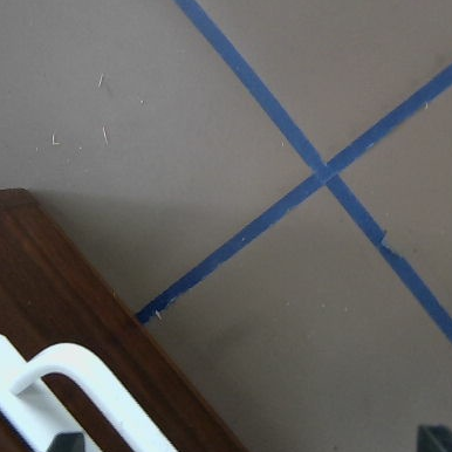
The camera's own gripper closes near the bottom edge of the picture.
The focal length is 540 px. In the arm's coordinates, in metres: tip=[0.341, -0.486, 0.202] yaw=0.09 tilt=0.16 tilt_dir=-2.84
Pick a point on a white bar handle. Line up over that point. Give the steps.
White bar handle: at (68, 358)
Going straight down, the gripper lands at: (274, 291)
Offset right in the picture ≈ -0.072 m
Offset up in the picture ≈ 0.008 m, ignoring height (the point only appears below the landing spot because of the viewpoint)
Picture right, in the arm's axes = (cos(yaw), sin(yaw)) = (cos(0.09), sin(0.09)) = (0.996, 0.090)
Picture up, in the arm's axes = (-sin(yaw), cos(yaw)) = (-0.090, 0.996)
Move = offset right × picture right + offset up × picture up = -0.072 × (0.996, 0.090) + 0.008 × (-0.090, 0.996) = (-0.072, 0.001) m
New position = tip + move = (0.341, -0.486) + (-0.072, 0.001) = (0.269, -0.485) m
Length of the move = √((-0.072)² + 0.001²) = 0.072 m
Lined up to begin with (within 0.02 m)? 0.072 ≥ 0.02, so no
